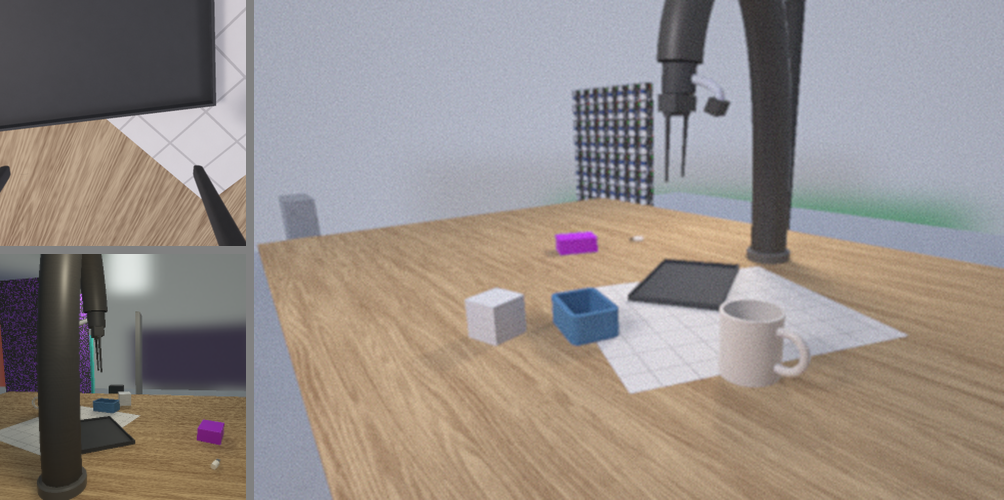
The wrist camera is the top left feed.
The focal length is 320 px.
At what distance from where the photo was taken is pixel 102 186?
34.9cm

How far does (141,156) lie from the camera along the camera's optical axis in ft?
1.09

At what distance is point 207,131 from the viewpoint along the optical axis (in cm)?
31.8

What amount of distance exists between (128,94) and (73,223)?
17.4 centimetres

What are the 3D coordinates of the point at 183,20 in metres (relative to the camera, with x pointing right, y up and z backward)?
(0.052, 0.087, -0.271)

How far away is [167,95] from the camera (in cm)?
29.9

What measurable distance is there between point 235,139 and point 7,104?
0.23 meters

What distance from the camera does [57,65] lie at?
289 millimetres

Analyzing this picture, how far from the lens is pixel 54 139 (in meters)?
0.33

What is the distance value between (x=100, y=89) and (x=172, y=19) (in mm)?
88

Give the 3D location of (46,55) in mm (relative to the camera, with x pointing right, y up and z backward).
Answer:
(-69, 61, -285)

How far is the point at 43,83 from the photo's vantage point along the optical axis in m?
0.30

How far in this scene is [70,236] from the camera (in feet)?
1.25

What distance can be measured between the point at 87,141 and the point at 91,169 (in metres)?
0.03

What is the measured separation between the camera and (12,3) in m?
0.27

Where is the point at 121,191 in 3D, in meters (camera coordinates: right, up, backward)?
(-0.002, -0.076, -0.351)
